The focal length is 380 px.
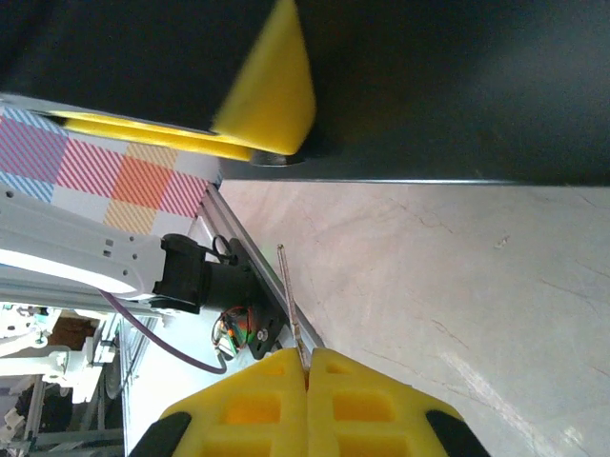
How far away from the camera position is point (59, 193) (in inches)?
25.02

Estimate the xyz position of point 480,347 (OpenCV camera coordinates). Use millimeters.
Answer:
(116, 76, 239)

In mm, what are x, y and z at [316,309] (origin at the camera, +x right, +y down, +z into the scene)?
(17, 82, 383)

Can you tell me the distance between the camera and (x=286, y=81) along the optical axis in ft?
0.305

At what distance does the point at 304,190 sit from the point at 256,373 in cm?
38.3

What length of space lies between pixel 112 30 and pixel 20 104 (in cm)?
2.6

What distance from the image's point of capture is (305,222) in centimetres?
43.5

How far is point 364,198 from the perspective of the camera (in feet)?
1.184

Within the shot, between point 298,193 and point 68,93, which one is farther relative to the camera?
point 298,193

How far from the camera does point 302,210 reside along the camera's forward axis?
44.6 cm

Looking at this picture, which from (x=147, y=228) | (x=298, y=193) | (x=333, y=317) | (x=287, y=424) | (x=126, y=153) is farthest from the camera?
(x=147, y=228)

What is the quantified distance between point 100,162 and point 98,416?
10.325 ft

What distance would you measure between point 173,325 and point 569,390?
667 mm

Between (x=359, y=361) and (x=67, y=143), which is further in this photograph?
(x=67, y=143)

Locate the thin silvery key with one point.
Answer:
(288, 290)

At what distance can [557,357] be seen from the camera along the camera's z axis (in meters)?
0.204

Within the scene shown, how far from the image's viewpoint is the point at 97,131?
12.0 cm

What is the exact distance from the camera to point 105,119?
0.283ft
